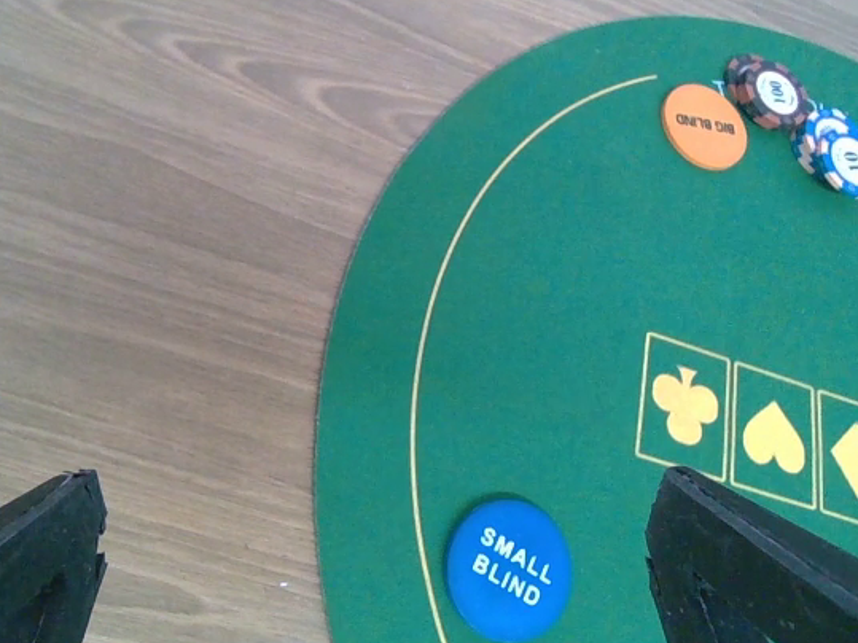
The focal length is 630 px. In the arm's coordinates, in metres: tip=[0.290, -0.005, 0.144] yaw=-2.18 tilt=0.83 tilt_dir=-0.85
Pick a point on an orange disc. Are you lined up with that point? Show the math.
Orange disc: pixel (705, 126)
Where the gripper would land if lowered straight down: (276, 515)
Gap right in the picture ~ 0.211 m
Gap up in the picture ~ 0.185 m
Picture right, in the arm's axes = (cos(yaw), sin(yaw)) = (cos(-2.18), sin(-2.18)) = (-0.572, -0.820)
Picture up, in the arm's axes = (-sin(yaw), cos(yaw)) = (0.820, -0.572)
Move = gap right * picture right + gap up * picture up = 0.211 * (-0.572, -0.820) + 0.185 * (0.820, -0.572) = (0.031, -0.279) m
Target = tip + move = (0.290, -0.005) + (0.031, -0.279) = (0.321, -0.284) m
Length of the move = sqrt(0.031**2 + (-0.279)**2) = 0.281 m
Lined up (within 0.02 m)? 0.281 >= 0.02, so no
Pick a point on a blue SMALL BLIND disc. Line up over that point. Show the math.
Blue SMALL BLIND disc: pixel (508, 570)
Where the gripper would land if lowered straight down: (276, 515)
Gap right in the picture ~ 0.083 m
Gap up in the picture ~ -0.020 m
Picture right, in the arm's axes = (cos(yaw), sin(yaw)) = (cos(-2.18), sin(-2.18)) = (-0.572, -0.820)
Picture up, in the arm's axes = (-sin(yaw), cos(yaw)) = (0.820, -0.572)
Move = gap right * picture right + gap up * picture up = 0.083 * (-0.572, -0.820) + (-0.020) * (0.820, -0.572) = (-0.064, -0.057) m
Target = tip + move = (0.290, -0.005) + (-0.064, -0.057) = (0.226, -0.062) m
Length of the move = sqrt((-0.064)**2 + (-0.057)**2) = 0.086 m
Already lined up (within 0.02 m)? 0.086 >= 0.02, so no
